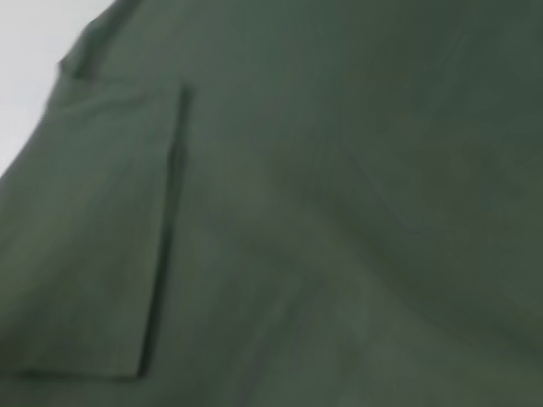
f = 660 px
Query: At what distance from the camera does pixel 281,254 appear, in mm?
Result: 349 mm
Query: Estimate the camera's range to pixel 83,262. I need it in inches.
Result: 16.0 in
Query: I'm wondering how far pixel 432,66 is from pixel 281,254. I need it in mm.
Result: 138 mm
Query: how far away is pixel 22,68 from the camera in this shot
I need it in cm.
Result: 52.9 cm
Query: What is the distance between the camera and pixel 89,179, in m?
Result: 0.435 m
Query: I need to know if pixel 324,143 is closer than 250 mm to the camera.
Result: No
